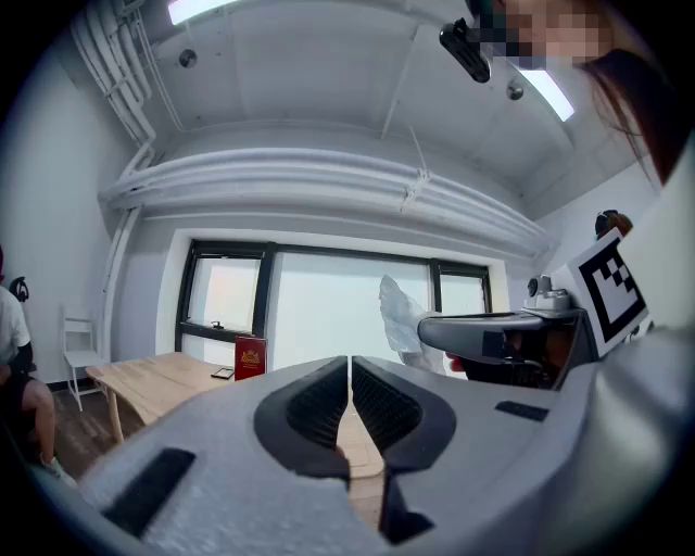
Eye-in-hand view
1. What's the depth of the spot at x=300, y=171 in this frame? A rough figure will do.
37 inches
2. I'm trying to tell which is farther from the camera, the spot at x=399, y=281 or the spot at x=397, y=329.
The spot at x=399, y=281
3. Depth comparison between the spot at x=362, y=204 and the spot at x=308, y=163: which is farther?
The spot at x=362, y=204
4. Tell me if the spot at x=389, y=158 is farther away than the spot at x=346, y=177. (yes/no)
Yes
5. How far do you reckon the spot at x=389, y=158 is from the spot at x=300, y=171? A rough figure will do.
43 inches
6. Find the distance between the spot at x=399, y=281 and the spot at x=362, y=204. A rough figure will do.
33 inches
